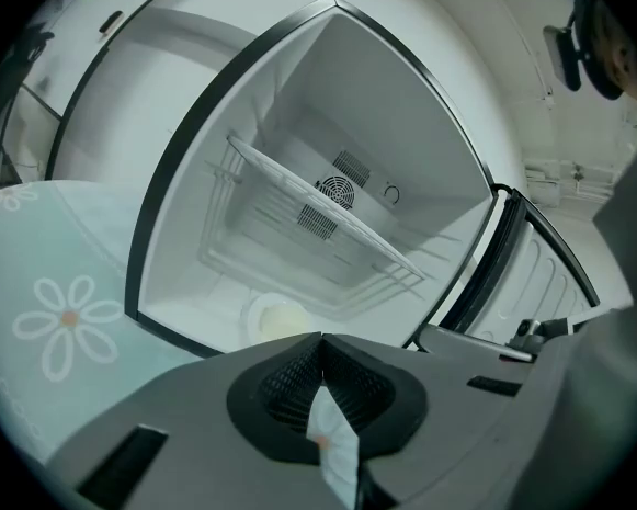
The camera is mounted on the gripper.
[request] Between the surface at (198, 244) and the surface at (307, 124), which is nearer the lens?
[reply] the surface at (198, 244)
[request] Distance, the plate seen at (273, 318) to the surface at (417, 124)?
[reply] 0.372 m
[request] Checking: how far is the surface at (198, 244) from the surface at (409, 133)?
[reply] 0.391 m
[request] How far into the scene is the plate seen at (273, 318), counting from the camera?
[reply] 0.246 m
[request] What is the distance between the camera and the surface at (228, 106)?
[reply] 0.103 m
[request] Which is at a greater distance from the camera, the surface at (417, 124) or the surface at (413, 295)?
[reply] the surface at (413, 295)
